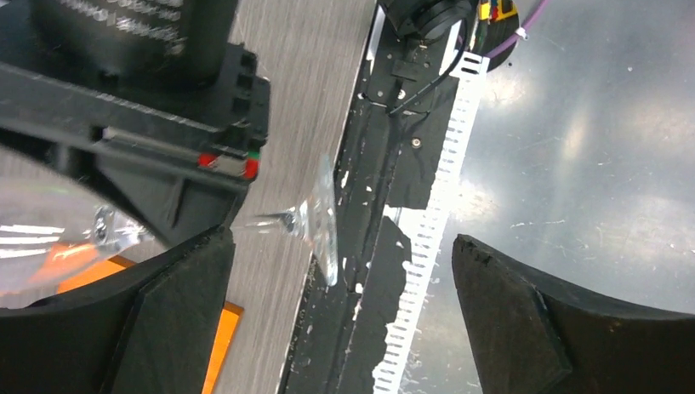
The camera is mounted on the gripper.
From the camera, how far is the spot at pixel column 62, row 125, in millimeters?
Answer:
111mm.
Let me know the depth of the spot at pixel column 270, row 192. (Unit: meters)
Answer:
Around 0.419m.
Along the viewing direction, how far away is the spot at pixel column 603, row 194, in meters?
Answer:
It's roughly 0.389m from the lens.
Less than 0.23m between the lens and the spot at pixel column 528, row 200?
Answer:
No
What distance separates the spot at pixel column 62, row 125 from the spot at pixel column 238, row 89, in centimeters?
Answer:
Just about 5.6cm.
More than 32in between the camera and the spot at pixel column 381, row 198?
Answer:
No
